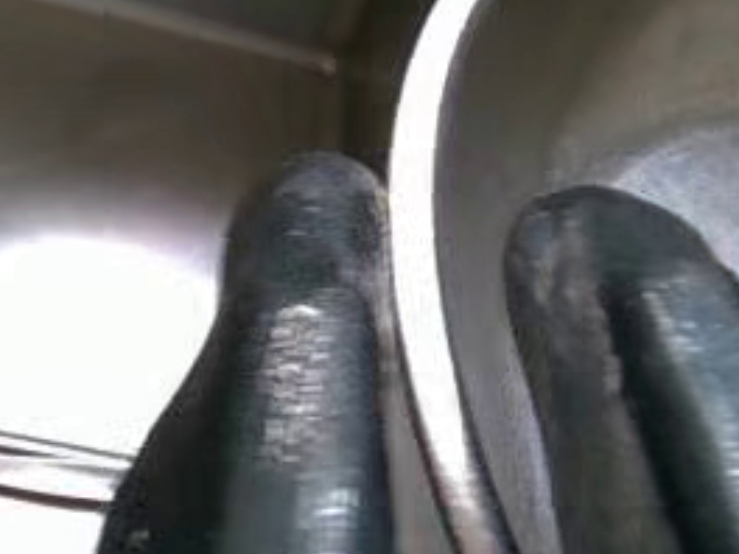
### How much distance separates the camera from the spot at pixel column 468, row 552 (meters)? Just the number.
0.077

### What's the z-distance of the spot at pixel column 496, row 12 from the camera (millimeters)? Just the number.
122

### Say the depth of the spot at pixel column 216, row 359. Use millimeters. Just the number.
73

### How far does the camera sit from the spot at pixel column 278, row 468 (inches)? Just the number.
2.5

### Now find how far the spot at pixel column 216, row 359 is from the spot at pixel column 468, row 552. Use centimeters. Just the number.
2.1

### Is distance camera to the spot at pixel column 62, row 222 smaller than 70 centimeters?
Yes.

